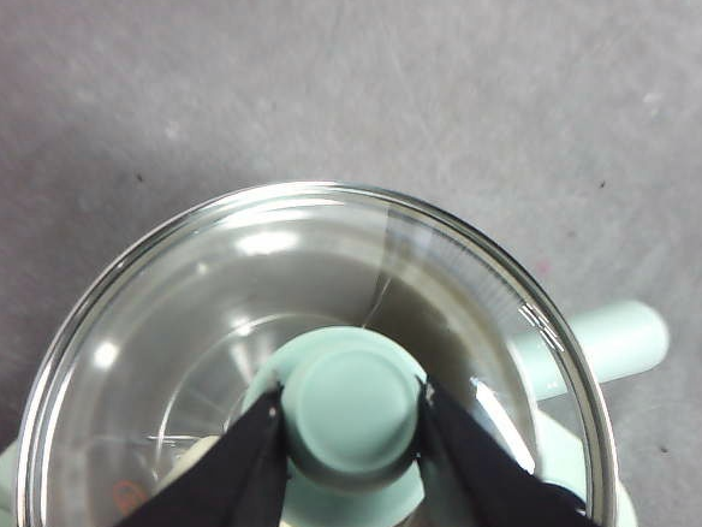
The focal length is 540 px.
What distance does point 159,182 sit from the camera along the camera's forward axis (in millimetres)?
348

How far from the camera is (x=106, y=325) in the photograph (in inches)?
6.21

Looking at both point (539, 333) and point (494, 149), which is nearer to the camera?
point (539, 333)

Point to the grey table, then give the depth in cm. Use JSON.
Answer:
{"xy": [201, 86], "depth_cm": 37.8}

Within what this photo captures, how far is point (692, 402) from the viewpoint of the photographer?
35.7 cm

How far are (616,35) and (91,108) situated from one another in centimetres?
41.7

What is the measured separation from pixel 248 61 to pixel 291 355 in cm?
31.9

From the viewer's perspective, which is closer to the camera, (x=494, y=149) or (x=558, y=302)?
(x=558, y=302)

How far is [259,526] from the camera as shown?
0.10 metres

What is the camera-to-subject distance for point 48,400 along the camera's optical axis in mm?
146

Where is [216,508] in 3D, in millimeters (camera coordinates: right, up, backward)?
(-19, -34, -77)

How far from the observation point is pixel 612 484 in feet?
0.50

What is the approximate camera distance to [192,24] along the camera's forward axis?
1.297 ft

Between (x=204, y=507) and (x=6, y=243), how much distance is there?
0.31 m

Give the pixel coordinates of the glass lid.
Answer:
(201, 303)

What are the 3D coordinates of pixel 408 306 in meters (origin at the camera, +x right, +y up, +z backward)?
(0.020, -0.015, -0.193)

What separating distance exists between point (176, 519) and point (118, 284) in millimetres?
100

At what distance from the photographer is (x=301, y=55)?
0.40 meters

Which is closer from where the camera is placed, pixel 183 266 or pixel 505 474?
pixel 505 474
